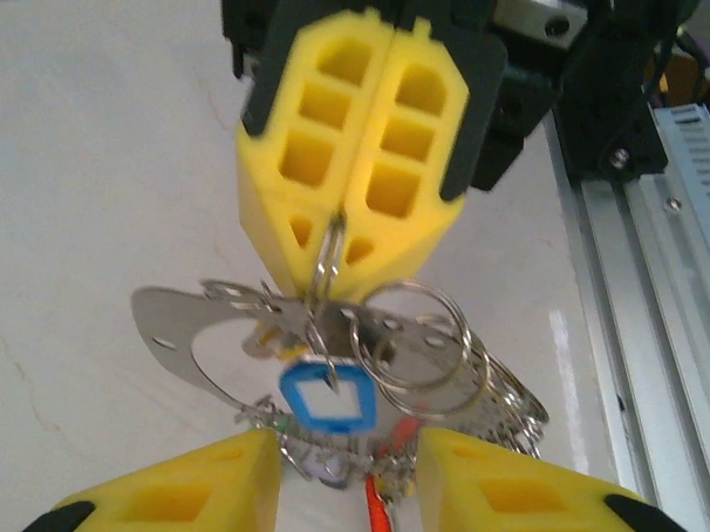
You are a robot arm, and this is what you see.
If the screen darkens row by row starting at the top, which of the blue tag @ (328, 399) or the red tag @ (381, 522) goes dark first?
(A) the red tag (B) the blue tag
B
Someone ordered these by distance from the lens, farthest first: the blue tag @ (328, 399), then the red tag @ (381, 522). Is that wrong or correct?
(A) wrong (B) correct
A
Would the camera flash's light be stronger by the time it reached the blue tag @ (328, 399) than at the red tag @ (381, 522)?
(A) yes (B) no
A
